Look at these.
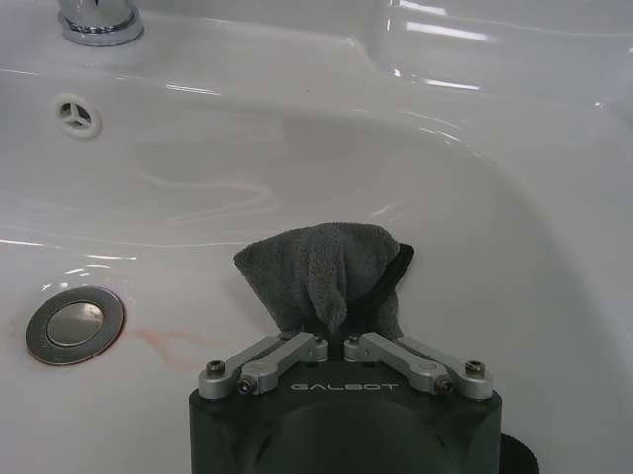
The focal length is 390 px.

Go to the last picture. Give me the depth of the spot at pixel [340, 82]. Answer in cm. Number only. 24
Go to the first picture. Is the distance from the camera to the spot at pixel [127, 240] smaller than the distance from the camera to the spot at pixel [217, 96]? no
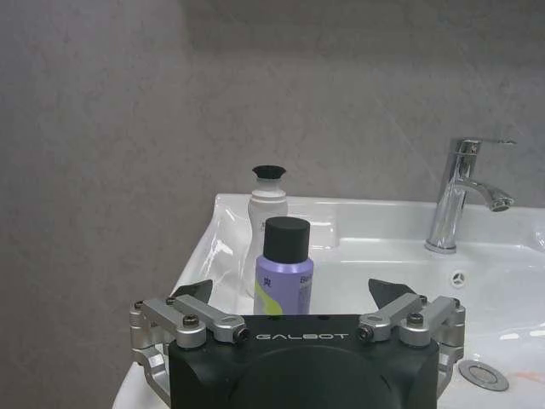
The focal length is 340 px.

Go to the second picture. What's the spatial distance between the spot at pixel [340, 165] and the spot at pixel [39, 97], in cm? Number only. 53
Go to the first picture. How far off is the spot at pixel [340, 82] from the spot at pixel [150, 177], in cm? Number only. 14
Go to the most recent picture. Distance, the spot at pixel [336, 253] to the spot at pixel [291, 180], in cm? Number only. 15
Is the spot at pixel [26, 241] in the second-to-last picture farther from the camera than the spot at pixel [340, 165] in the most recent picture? no
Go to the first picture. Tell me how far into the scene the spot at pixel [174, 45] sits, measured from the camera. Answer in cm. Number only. 24
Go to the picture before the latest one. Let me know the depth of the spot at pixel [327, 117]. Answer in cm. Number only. 22
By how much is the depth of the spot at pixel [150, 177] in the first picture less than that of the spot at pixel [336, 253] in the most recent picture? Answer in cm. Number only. 29
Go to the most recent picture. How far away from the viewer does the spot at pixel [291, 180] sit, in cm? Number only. 60
